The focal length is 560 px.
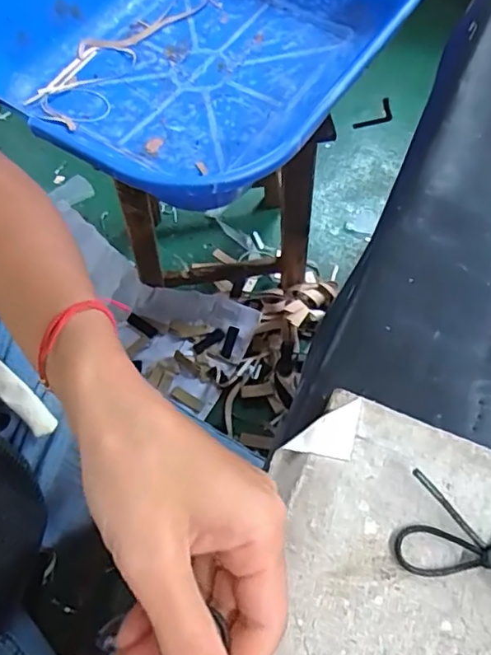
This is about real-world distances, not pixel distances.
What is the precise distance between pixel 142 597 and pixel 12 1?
0.77m

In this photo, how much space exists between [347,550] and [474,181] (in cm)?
23.8

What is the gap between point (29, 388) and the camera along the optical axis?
0.40 meters

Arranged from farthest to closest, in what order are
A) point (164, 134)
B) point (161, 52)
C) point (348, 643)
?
1. point (161, 52)
2. point (164, 134)
3. point (348, 643)

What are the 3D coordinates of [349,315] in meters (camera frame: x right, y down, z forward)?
(0.061, -0.008, 0.331)

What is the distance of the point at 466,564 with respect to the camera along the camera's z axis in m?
0.25

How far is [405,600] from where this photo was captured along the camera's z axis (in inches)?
9.84

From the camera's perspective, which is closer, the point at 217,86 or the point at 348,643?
the point at 348,643

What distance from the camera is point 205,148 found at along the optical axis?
2.264 ft

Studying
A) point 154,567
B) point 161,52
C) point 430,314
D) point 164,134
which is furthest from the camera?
point 161,52

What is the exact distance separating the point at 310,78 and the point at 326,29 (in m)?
0.13

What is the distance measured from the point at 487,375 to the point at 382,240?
0.326ft

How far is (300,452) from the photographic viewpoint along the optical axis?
27.4 centimetres

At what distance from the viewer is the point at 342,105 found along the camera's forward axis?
1297 millimetres

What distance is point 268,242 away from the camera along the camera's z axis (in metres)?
1.14

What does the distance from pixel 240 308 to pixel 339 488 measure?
0.79m

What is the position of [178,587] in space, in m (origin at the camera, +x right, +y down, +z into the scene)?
(-0.023, 0.085, 0.195)

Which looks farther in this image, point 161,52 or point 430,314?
point 161,52

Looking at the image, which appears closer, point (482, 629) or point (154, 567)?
point (154, 567)

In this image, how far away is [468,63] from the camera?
39.4 centimetres

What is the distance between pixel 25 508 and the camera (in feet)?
1.22

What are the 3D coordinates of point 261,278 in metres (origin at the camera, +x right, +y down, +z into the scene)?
(0.032, -0.100, 1.111)

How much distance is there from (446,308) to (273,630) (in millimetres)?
193
